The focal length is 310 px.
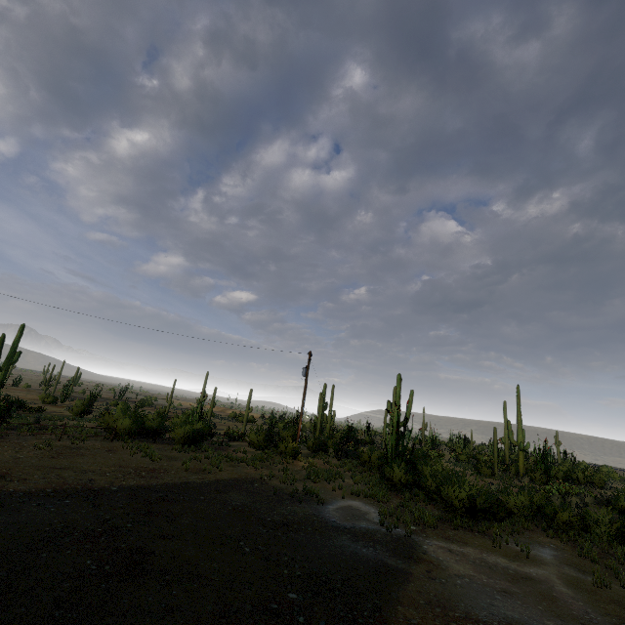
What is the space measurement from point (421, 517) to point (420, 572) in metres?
5.81

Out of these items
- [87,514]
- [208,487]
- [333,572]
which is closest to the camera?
[333,572]

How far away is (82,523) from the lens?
7.51 metres

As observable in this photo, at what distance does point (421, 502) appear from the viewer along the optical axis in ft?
54.2

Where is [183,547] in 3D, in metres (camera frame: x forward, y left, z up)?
(7.29, 3.02, -5.48)

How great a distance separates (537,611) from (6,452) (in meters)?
18.7

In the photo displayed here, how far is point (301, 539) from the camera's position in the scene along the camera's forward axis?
29.5 ft

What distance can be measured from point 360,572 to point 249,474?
34.1 ft

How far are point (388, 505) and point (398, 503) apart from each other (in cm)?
61

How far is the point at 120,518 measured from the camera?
8.20 meters

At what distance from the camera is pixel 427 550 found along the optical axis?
9914 millimetres

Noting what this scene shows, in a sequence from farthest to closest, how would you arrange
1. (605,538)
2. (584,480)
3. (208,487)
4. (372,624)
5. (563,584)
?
(584,480)
(605,538)
(208,487)
(563,584)
(372,624)

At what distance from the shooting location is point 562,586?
8.85 m

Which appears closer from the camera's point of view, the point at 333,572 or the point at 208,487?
the point at 333,572

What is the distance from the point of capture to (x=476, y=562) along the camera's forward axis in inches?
376

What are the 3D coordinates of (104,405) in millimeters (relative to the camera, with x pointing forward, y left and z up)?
(69688, 46277, -20797)

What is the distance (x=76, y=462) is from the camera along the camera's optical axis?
13.2m

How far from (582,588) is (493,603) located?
13.4 feet

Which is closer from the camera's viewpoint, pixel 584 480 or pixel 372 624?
pixel 372 624

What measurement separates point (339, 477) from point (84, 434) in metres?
15.0

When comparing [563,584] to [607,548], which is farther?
[607,548]

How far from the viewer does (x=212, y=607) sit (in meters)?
5.34

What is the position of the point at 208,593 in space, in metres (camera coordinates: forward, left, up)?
(5.75, 1.91, -5.17)
